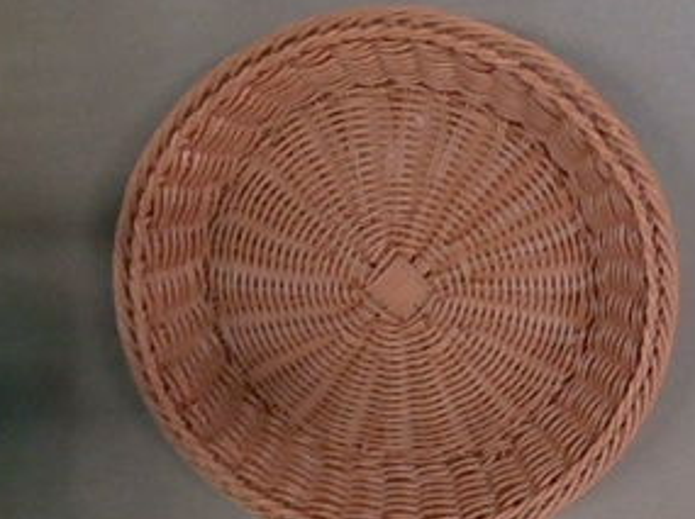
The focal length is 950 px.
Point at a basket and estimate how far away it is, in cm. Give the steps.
Pixel: (401, 261)
Edge pixels: (199, 83), (595, 479)
Apparent span = sqrt((595 - 199)^2 + (479 - 83)^2) = 560 px
Physical span: about 28.9 cm
Distance = focal length * physical span / apparent span = 950 * 28.9 / 560 = 49.0 cm
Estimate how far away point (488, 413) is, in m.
0.551
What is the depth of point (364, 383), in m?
0.548
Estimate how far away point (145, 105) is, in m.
0.518
